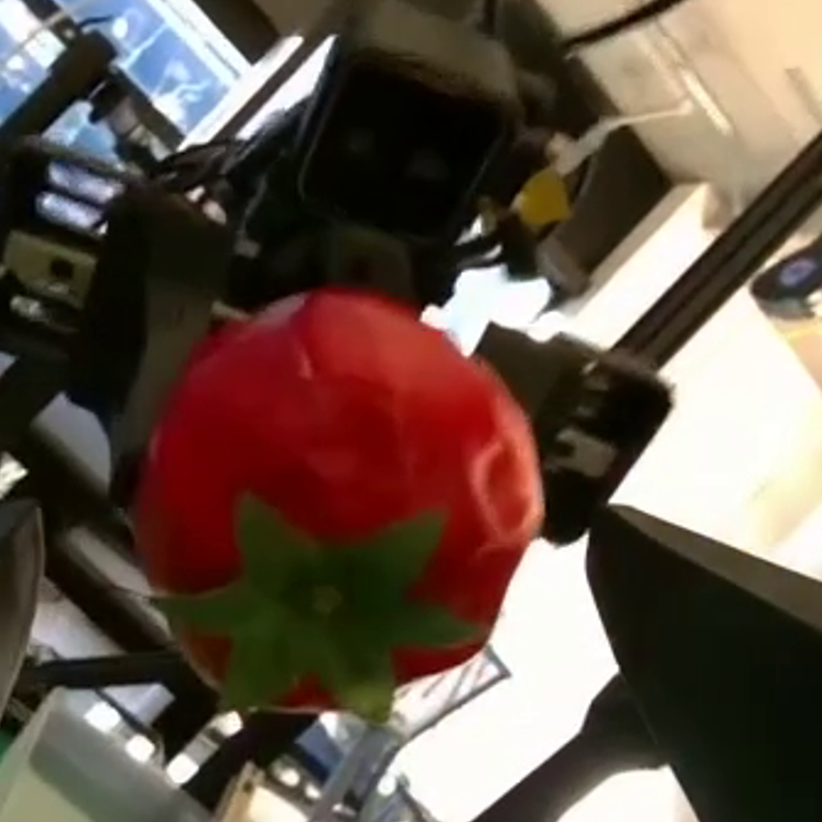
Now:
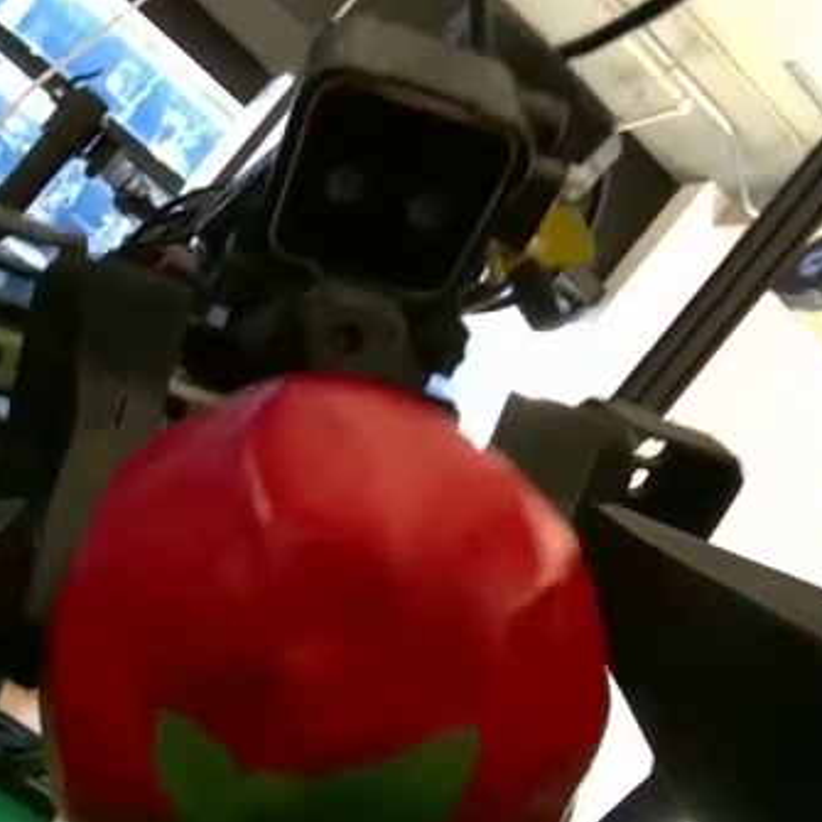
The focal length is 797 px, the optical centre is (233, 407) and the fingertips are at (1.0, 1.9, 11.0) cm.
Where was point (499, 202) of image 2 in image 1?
[490, 165]
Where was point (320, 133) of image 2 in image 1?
[346, 101]
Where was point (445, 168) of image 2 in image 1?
[446, 134]
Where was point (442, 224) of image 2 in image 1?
[441, 178]
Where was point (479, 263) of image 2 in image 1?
[472, 216]
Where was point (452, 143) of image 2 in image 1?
[453, 114]
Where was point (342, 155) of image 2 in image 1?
[362, 120]
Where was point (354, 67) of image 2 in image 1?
[381, 47]
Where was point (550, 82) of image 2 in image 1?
[546, 64]
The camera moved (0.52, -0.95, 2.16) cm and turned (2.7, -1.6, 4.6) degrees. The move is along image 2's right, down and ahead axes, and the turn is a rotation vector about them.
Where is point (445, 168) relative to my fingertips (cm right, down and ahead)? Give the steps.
Match in image 1: (446, 134)
Lens distortion: small, but the point shifts too little to triangulate reliably
Depth by eye ≈ 16.4 cm
Right of the camera = (x - centre x) * depth / focal length = (445 - 233) * 16.4 / 797 = 4.4 cm
Down from the camera = (y - centre y) * depth / focal length = (168 - 407) * 16.4 / 797 = -4.9 cm
Offset = (right, down, depth) - fingertips = (4.4, -4.9, 16.4) - (1.0, 1.9, 11.0) = (3.4, -6.8, 5.4) cm
Between the fingers? no
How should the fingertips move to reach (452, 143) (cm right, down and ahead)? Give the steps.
Match in image 1: (453, 114)
Lens distortion: small
Corrected for the turn = (453, 114) rotated by (-2.7, 1.6, -4.6) degrees = (451, 137)
Parallax in y = 137 - 143 = -6 px, too small to triangulate
Depth by eye ≈ 16.1 cm
Right of the camera = (x - centre x) * depth / focal length = (452 - 233) * 16.1 / 797 = 4.4 cm
Down from the camera = (y - centre y) * depth / focal length = (143 - 407) * 16.1 / 797 = -5.3 cm
Offset = (right, down, depth) - fingertips = (4.4, -5.3, 16.1) - (1.0, 1.9, 11.0) = (3.4, -7.2, 5.1) cm
Between the fingers? no
